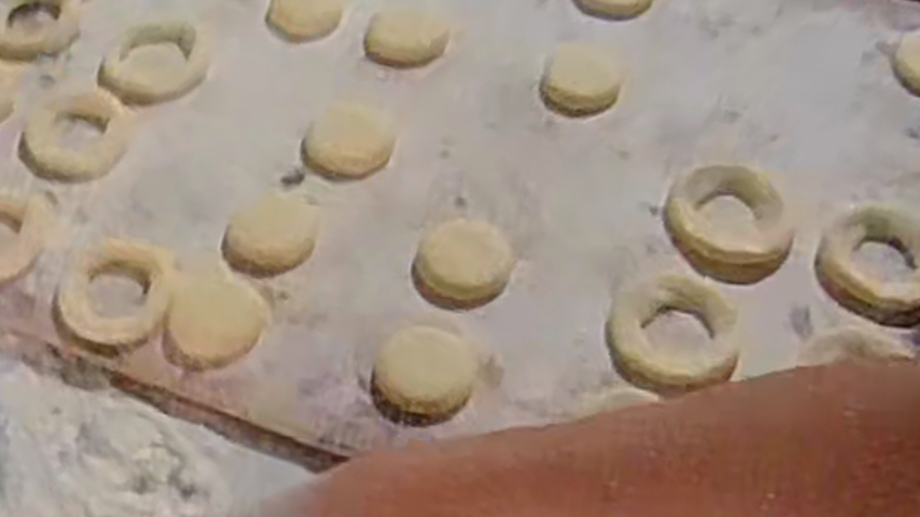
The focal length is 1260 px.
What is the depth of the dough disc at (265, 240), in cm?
67.6
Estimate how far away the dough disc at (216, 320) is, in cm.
64.5
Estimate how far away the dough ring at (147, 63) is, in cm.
76.5
